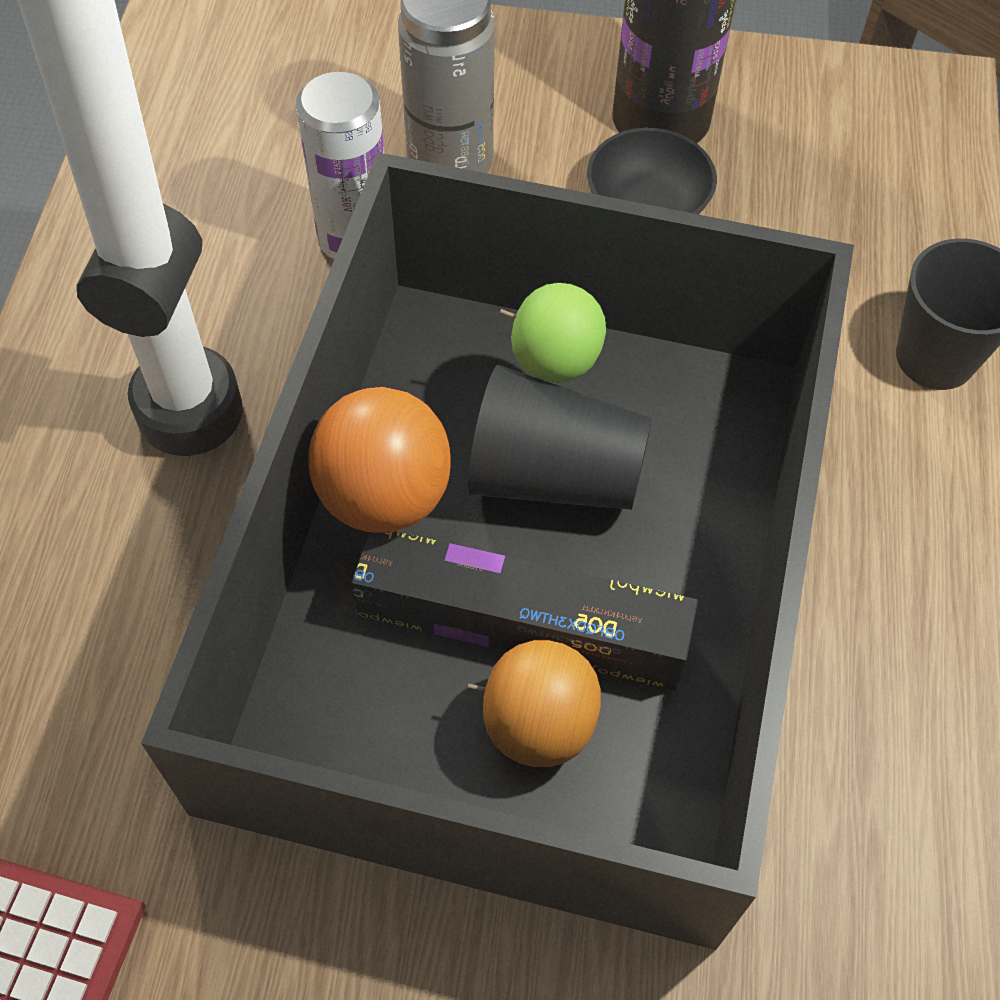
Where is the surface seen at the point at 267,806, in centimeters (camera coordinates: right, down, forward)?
(-12.0, 15.8, 68.7)

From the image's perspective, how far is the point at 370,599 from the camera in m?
0.78

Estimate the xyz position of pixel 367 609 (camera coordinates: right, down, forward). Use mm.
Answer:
(-79, 65, 794)

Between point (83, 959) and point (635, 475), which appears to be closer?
point (83, 959)

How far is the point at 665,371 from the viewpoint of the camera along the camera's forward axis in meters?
0.90

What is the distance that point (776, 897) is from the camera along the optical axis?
0.73 m

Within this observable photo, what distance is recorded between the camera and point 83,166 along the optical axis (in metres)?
0.65

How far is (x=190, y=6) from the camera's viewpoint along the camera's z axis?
1.08 m

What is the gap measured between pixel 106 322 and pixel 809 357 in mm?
420

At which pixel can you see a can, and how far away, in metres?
[338, 148], 0.843 metres

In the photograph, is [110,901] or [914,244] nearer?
[110,901]

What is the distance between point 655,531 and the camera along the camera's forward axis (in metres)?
0.84

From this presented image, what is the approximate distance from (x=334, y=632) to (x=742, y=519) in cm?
26.5

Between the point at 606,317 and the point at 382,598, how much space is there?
0.869 ft

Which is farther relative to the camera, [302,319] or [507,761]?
[302,319]

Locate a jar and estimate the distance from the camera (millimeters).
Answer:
(448, 81), 886 millimeters

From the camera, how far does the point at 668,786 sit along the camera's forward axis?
0.76 m

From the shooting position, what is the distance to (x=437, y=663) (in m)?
0.79

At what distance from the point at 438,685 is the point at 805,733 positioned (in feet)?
0.71
